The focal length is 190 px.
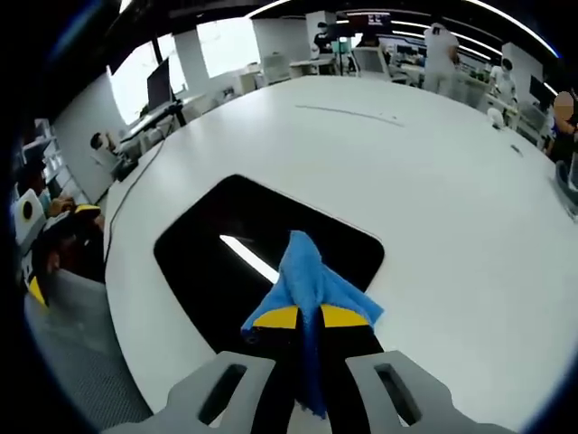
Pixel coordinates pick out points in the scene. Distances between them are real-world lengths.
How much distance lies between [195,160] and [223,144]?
0.224 feet

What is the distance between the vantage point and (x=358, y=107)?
0.402m

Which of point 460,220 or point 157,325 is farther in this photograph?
point 460,220

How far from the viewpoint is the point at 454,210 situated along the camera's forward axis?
0.168 metres

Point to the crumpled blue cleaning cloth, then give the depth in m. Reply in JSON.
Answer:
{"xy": [312, 277], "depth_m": 0.119}

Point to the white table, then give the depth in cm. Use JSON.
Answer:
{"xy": [378, 154], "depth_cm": 25.0}

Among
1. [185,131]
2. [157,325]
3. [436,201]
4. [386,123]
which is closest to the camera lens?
[157,325]

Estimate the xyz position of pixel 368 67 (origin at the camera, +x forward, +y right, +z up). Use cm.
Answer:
(135.5, 66.2, 153.4)

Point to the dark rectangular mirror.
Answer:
[216, 258]

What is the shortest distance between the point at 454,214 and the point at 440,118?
0.378 metres

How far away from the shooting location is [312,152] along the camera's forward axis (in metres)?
0.273

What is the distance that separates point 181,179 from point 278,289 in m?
0.291

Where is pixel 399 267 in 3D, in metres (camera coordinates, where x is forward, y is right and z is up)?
(0.142, 0.082, -0.038)

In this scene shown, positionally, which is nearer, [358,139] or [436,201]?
[436,201]

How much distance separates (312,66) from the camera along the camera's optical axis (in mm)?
3042

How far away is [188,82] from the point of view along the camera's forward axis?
9.985ft

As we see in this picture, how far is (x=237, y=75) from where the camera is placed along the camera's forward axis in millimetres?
3646

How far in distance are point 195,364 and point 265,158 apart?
279mm

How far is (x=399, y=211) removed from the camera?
0.587ft

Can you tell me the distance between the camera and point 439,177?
0.204 m
